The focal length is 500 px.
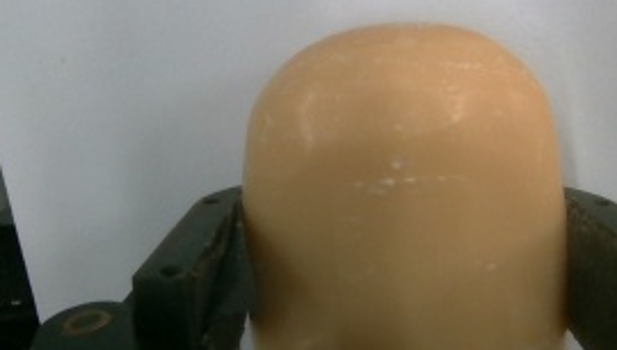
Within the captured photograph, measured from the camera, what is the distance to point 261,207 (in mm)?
84

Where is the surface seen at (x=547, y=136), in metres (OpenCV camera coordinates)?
(0.041, -0.007, 0.081)

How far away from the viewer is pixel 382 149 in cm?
7.5

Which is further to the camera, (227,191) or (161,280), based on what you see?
(227,191)

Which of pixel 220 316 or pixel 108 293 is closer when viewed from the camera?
pixel 220 316

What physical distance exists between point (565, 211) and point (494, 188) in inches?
0.72

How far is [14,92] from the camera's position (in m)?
0.118

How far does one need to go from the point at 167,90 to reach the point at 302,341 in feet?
0.214

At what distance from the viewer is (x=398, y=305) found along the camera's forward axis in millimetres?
79

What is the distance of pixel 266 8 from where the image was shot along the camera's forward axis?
11.1cm

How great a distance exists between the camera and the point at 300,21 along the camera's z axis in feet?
0.363

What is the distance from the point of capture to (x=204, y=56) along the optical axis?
11.4cm

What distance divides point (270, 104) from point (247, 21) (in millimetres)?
37

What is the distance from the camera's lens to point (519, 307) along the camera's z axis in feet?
0.265

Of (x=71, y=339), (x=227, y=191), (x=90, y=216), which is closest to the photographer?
(x=71, y=339)

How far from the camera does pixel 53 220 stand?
12.4 centimetres

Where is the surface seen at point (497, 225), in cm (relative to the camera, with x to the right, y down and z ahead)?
(3.1, 0.8, 7.8)

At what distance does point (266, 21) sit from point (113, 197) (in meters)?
0.055

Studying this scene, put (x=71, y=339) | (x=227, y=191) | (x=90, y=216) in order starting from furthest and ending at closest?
1. (x=90, y=216)
2. (x=227, y=191)
3. (x=71, y=339)

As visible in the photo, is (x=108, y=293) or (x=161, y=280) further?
(x=108, y=293)

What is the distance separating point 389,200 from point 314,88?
0.021 metres

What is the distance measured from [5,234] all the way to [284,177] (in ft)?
0.792

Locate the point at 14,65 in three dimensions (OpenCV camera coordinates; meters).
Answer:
(-0.065, -0.024, 0.117)
